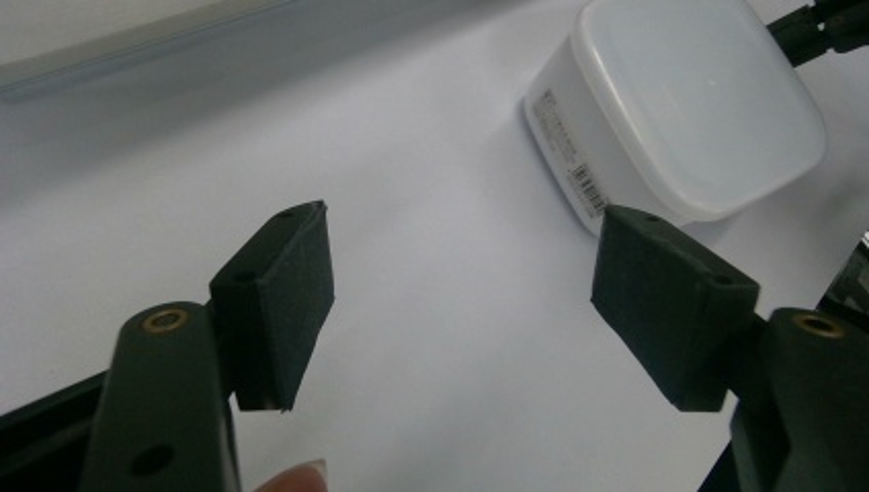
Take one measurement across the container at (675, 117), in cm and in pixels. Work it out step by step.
Real size ≈ 13.1 cm
Opposite edges: (552, 167), (775, 46)
Size in the image = √((775 − 552)² + (167 − 46)²) = 254 px
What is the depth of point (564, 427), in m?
0.201
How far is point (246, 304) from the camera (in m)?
0.073
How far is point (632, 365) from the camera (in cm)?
22.2
